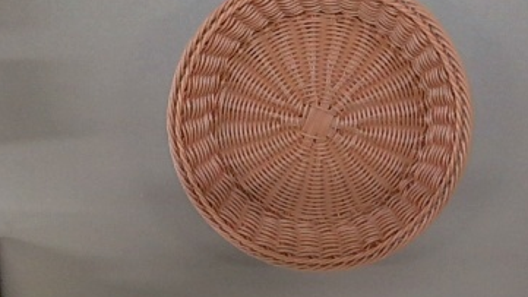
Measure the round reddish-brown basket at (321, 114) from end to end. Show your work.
Physical size ~ 29.1 cm
Edge pixels: (213, 226), (427, 12)
Size in pixels = sqrt((427 - 213)**2 + (226 - 12)**2) = 303 px
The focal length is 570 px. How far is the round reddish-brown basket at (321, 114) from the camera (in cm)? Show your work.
Depth = focal length * physical size / size in pixels = 570 * 29.1 / 303 = 54.7 cm
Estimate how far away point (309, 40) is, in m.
0.572
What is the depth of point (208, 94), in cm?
57.2
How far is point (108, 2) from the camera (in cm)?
58.0
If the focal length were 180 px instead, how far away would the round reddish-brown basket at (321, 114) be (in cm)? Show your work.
Depth = focal length * physical size / size in pixels = 180 * 29.1 / 303 = 17.3 cm
